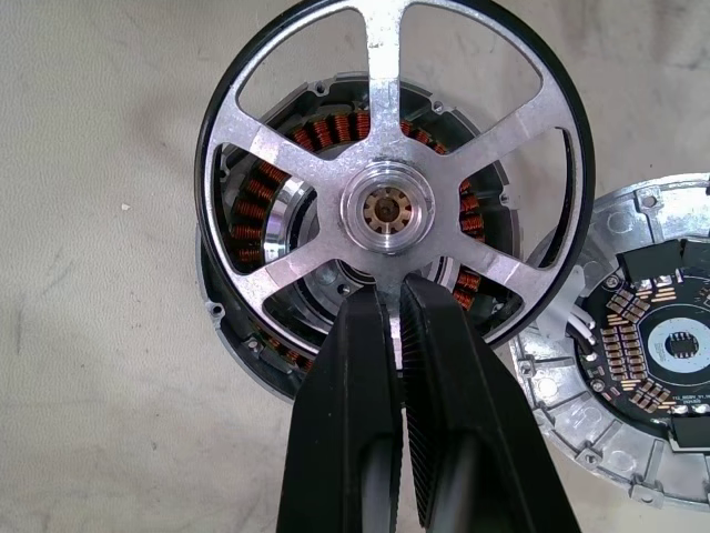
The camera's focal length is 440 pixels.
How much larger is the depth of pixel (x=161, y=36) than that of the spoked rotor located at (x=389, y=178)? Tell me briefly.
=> 38 millimeters farther.
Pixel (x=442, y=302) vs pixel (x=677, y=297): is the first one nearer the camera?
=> yep
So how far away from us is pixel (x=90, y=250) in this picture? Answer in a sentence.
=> I'd estimate 129 millimeters.
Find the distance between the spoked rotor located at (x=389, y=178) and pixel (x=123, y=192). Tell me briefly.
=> About 85 millimeters.
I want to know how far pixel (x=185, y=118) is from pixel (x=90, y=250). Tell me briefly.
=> Close to 48 millimeters.
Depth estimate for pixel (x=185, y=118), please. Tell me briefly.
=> About 132 millimeters.
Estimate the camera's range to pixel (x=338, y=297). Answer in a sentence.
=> It's 115 millimeters away.
